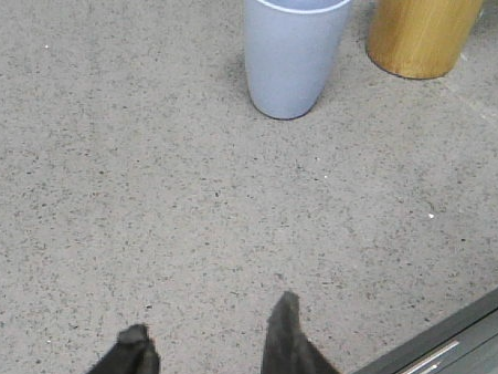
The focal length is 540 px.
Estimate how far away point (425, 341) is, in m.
0.35
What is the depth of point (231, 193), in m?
0.40
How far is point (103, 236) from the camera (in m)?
0.38
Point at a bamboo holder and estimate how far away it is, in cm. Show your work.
Position in the image: (417, 39)
Edge pixels: (367, 39), (466, 39)
Size in pixels = 466 - 367 = 99 px
Real size ≈ 8.1 cm
Depth = focal length × real size / size in pixels = 540 × 8.1 / 99 = 44.2 cm
